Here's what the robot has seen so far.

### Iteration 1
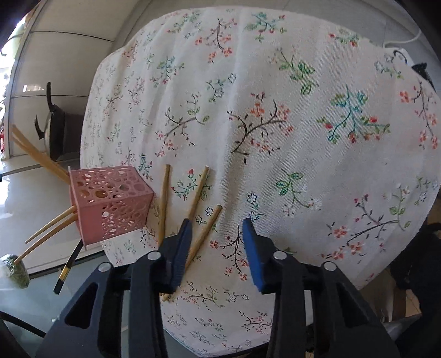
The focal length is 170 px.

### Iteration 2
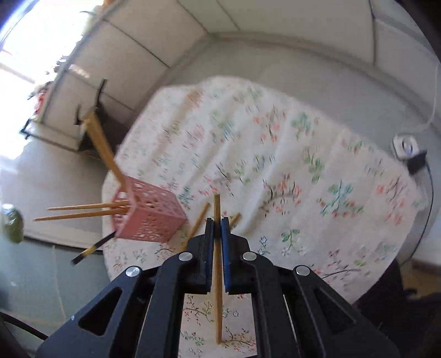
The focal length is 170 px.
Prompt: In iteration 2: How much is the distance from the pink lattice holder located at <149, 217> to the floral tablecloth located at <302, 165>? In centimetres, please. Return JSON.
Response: {"value_cm": 21.5}

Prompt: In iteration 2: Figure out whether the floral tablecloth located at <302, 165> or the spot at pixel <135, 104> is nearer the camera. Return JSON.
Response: {"value": "floral tablecloth located at <302, 165>"}

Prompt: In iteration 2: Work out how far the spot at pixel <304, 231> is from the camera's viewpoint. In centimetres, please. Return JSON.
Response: {"value_cm": 17.1}

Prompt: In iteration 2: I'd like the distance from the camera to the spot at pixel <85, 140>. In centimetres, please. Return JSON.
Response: {"value_cm": 71.3}

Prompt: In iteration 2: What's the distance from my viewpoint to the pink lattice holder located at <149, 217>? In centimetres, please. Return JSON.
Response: {"value_cm": 21.9}

